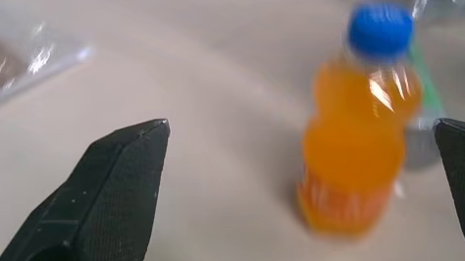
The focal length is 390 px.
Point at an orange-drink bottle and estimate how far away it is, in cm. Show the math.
Pixel: (367, 89)
Endpoints: (316, 110), (404, 127)
Size in pixels = √((404 - 316)² + (127 - 110)²) = 90 px
Actual size ≈ 4.0 cm
Distance from the camera = focal length · actual size / size in pixels = 390 · 4.0 / 90 = 17.3 cm
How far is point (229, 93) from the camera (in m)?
0.34
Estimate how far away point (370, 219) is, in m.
0.22
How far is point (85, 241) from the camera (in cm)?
5.9
